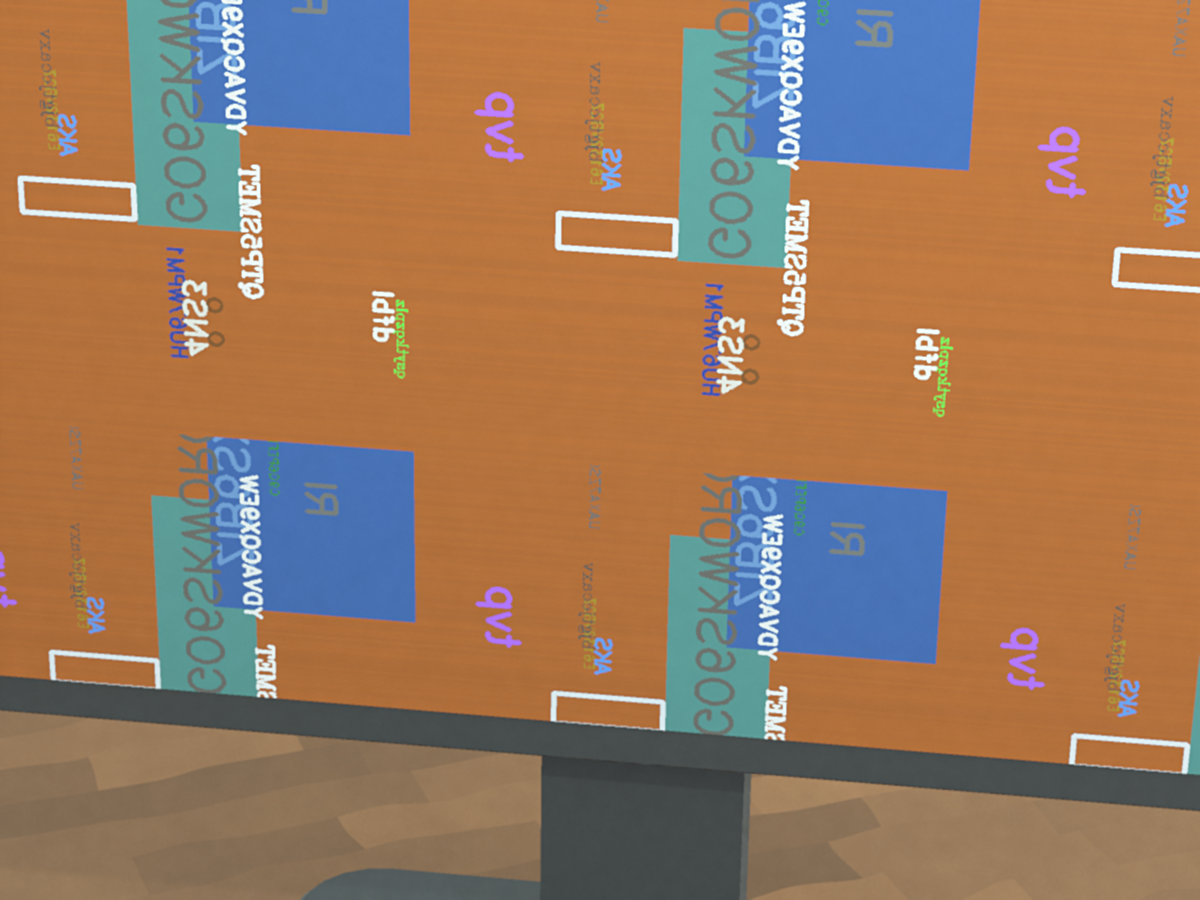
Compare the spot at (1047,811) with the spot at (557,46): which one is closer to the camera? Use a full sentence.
Of the two, the spot at (1047,811) and the spot at (557,46), the one nearest the camera is the spot at (557,46).
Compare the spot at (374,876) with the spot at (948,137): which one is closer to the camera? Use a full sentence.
Of the two, the spot at (374,876) and the spot at (948,137), the one nearest the camera is the spot at (948,137).
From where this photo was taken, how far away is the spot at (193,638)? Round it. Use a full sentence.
Measured from the camera, the spot at (193,638) is 89 cm away.
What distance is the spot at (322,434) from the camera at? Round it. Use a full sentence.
The camera sees the spot at (322,434) at a depth of 86 cm.
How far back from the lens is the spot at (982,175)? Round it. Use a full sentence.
The spot at (982,175) lies at roughly 81 cm from the camera.
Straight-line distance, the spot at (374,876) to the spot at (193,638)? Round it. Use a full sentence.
The Euclidean distance from the spot at (374,876) to the spot at (193,638) measures 15 cm.
